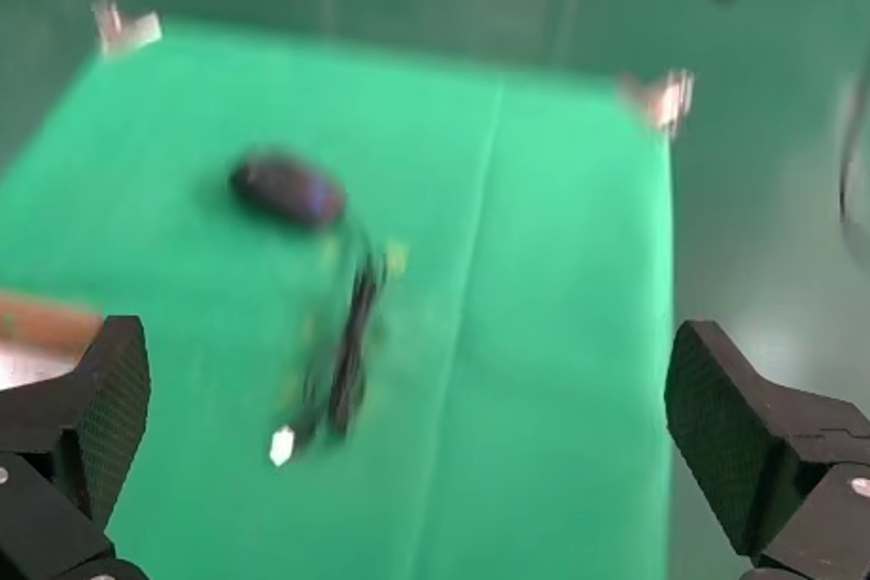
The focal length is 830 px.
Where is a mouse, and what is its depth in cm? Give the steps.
Location: (275, 180)
Edge pixels: (236, 168), (343, 210)
Apparent span = sqrt((343 - 236)^2 + (210 - 168)^2) = 115 px
Real span: about 9.0 cm
Depth = focal length * real span / apparent span = 830 * 9.0 / 115 = 65.0 cm
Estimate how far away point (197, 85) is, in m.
0.711
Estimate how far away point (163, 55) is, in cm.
73.6
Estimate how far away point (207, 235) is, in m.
0.619
